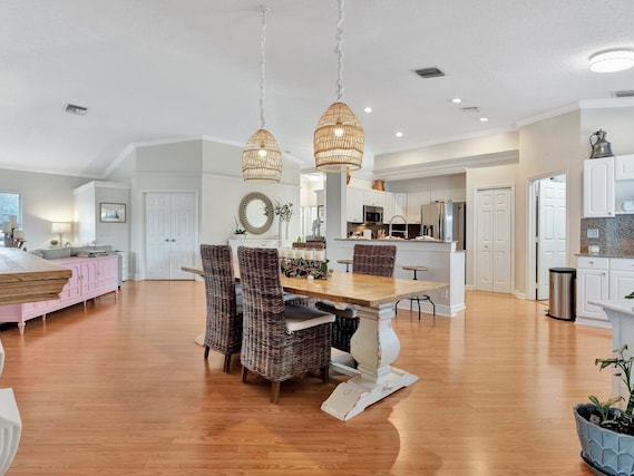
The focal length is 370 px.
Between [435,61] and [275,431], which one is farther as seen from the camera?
[435,61]

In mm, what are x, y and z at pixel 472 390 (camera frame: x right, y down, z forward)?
(1117, 1098, 2719)

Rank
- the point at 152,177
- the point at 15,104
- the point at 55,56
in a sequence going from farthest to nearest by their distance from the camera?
the point at 152,177, the point at 15,104, the point at 55,56

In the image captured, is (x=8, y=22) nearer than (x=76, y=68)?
Yes

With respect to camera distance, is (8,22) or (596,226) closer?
(8,22)

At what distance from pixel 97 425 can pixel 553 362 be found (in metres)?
3.54

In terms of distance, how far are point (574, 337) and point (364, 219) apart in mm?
4643

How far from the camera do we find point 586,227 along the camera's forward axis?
16.5 ft

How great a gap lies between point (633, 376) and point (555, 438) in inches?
20.7

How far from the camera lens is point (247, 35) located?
3.68 metres

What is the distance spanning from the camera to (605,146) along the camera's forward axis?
4803mm

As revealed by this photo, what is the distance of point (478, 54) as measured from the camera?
3937 millimetres

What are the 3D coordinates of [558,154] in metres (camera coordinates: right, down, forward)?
(3.40, -1.18, 5.38)

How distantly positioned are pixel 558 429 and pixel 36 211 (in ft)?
37.1

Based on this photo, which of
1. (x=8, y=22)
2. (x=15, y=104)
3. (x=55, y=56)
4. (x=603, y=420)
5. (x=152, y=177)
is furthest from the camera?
(x=152, y=177)

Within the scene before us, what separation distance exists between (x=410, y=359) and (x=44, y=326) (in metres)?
4.11

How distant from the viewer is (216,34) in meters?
3.68

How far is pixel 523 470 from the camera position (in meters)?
1.83

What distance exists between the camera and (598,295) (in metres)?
4.60

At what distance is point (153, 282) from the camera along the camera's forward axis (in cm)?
766

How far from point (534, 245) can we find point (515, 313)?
60.9 inches

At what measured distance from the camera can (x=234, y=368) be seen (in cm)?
307

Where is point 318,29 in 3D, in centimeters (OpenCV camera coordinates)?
(1, -197, 352)
